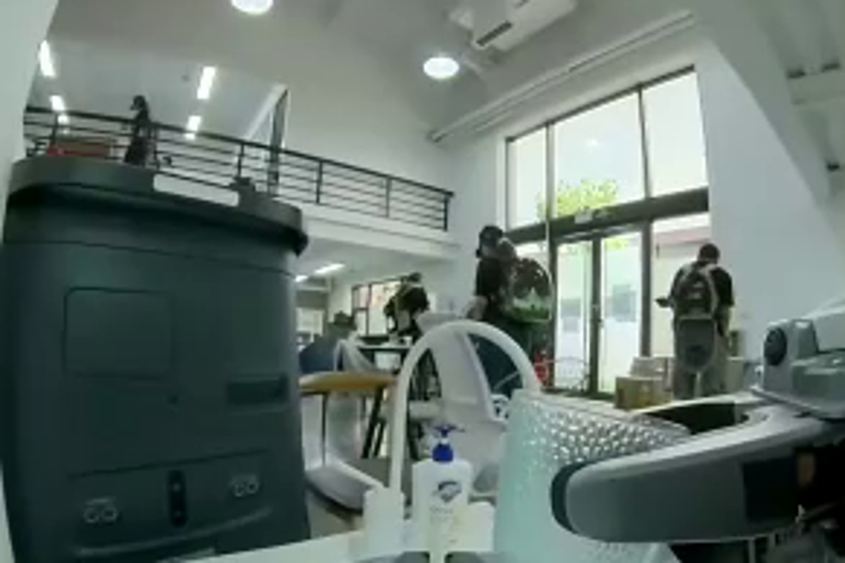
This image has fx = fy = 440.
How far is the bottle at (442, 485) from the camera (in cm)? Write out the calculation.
Actual size ≈ 17.7 cm
Opposite edges: (442, 430), (442, 549)
Size in pixels = 549 − 430 = 119 px
Distance = focal length × actual size ÷ size in pixels = 440 × 17.7 ÷ 119 = 65.4 cm
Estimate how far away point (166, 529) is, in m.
0.573
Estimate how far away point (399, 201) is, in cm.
650.7
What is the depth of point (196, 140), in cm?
527.1
